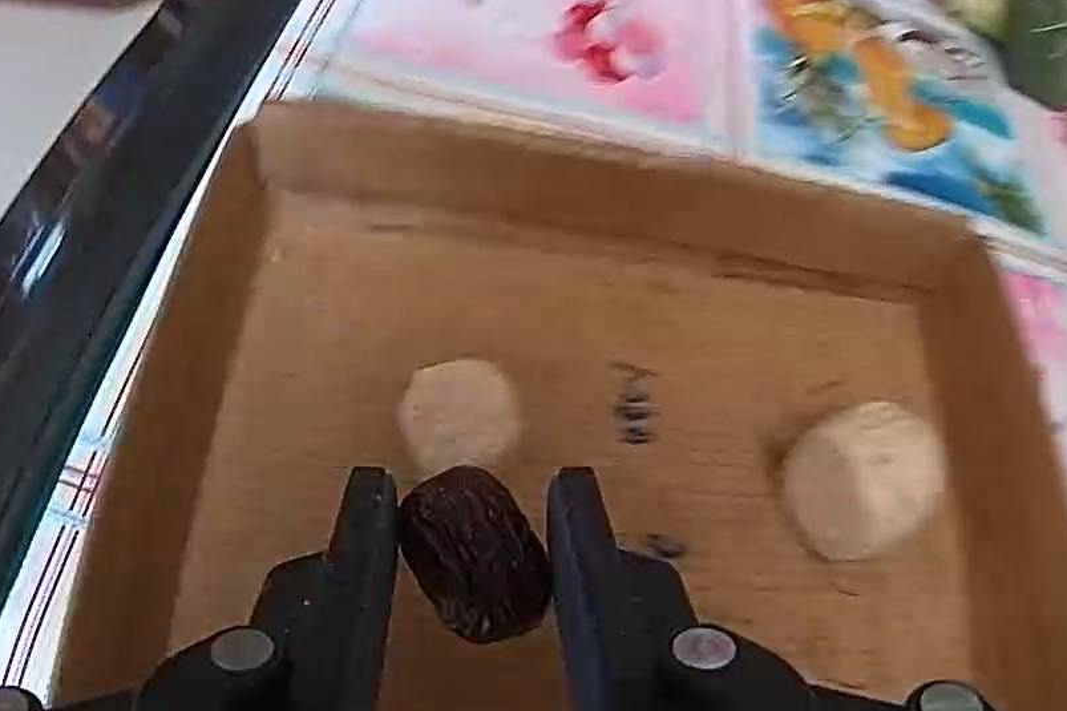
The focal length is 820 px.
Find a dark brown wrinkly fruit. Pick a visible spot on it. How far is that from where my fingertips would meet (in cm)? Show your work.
Where the fingertips would meet: pixel (471, 489), depth ≈ 13.1 cm
Dark brown wrinkly fruit: pixel (465, 536), depth ≈ 11.7 cm
Forward = object depth - fingertip depth = 11.7 - 13.1 = -1.4 cm
Right of the fingertips ≈ -0.1 cm
Down from the fingertips ≈ 0.4 cm
Distance = √(forward² + right² + down²) = √((-1.4)² + (-0.1)² + 0.4²) = 1.5 cm
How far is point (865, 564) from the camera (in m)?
0.175
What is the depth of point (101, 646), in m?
0.128
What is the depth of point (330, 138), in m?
0.199
